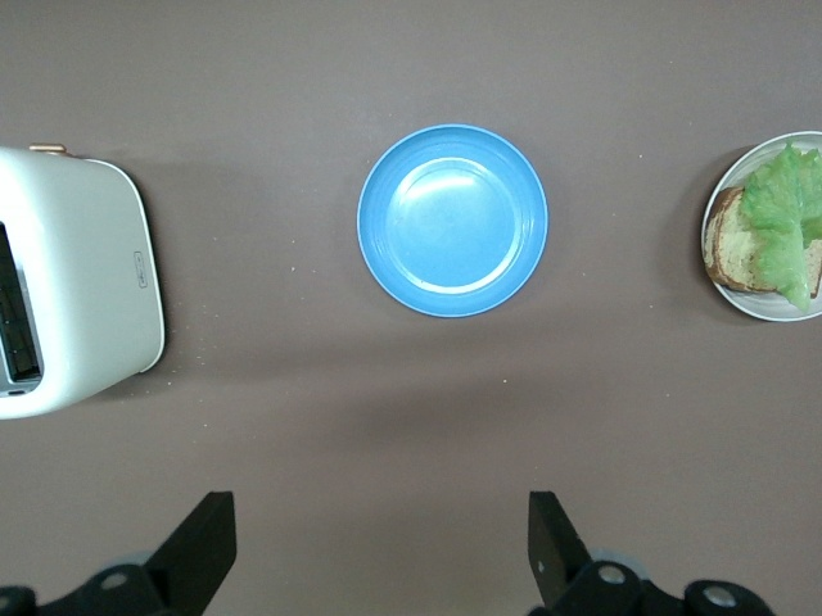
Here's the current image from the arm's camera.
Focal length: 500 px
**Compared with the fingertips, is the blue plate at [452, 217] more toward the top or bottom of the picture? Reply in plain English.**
The blue plate at [452, 217] is nearer the top of the picture than the fingertips.

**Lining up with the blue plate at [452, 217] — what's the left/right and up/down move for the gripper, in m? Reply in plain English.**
0.050m right and 0.132m up to line up with the blue plate.

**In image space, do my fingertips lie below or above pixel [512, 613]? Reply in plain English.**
The fingertips appear above pixel [512, 613] in the photo.

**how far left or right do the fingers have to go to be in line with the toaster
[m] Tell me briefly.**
0.270m left to line up with the toaster.

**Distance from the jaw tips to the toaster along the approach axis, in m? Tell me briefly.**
Looks like 0.255m.

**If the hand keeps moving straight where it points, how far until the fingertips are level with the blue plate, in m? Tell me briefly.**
Estimated 0.381m.

